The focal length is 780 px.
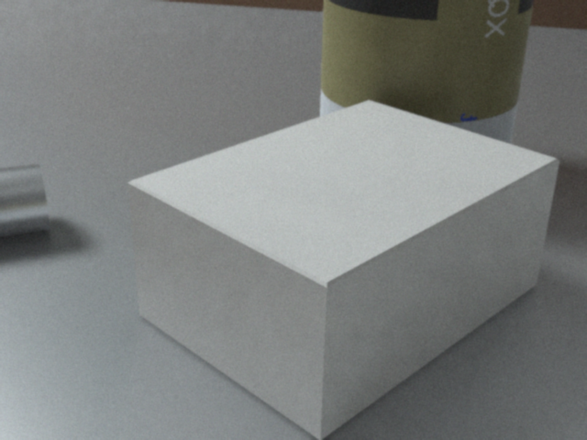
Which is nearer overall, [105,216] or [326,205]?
[326,205]

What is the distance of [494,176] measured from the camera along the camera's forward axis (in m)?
0.246

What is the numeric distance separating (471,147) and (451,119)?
5.1 cm

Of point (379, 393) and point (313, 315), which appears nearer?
point (313, 315)

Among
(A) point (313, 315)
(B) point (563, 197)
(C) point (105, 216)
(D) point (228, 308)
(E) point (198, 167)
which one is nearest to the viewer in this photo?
(A) point (313, 315)

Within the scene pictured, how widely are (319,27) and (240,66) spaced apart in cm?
12.4

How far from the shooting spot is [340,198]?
230 mm

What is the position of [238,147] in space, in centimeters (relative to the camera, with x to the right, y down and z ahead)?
(-1.9, -2.5, 26.4)

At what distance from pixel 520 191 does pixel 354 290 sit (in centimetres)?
7.9

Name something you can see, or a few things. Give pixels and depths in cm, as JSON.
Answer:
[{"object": "box", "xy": [338, 253], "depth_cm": 20.1}]

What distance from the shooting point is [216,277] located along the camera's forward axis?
0.723 ft

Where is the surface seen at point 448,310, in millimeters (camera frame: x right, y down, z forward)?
(47, 27, 239)

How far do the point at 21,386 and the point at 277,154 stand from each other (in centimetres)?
10.6

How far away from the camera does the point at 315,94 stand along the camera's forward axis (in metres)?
0.472

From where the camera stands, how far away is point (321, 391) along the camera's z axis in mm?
203

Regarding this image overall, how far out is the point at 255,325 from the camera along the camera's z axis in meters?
0.214

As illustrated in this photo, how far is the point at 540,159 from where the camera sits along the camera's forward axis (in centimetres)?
25.9

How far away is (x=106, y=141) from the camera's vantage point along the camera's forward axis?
400 millimetres
